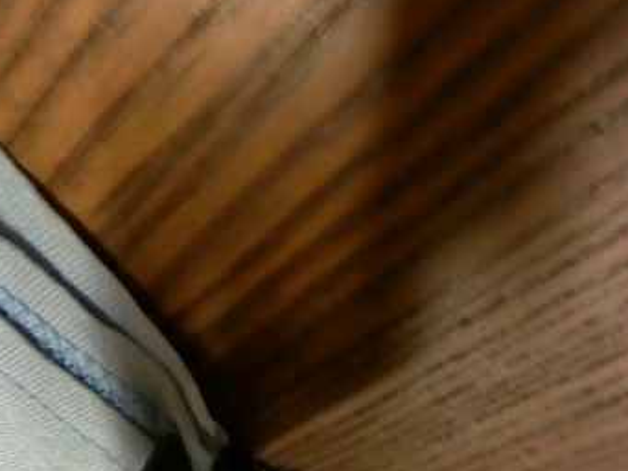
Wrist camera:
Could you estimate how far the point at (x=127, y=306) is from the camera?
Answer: 7.8 centimetres from the camera.
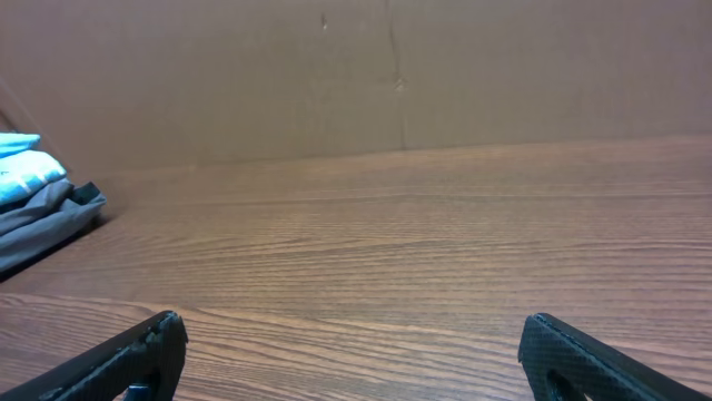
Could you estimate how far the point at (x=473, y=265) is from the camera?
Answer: 36.0 centimetres from the camera.
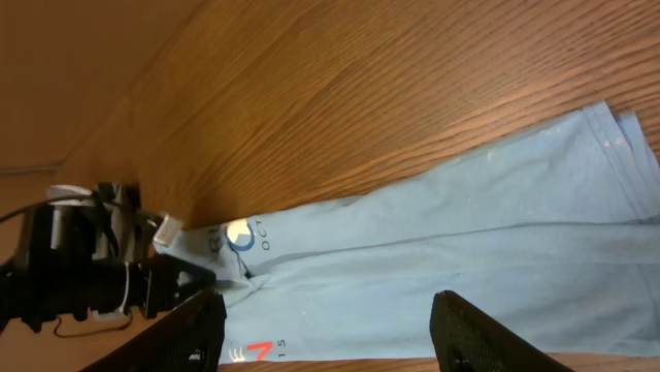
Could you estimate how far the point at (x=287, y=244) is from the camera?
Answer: 47.1 centimetres from the camera.
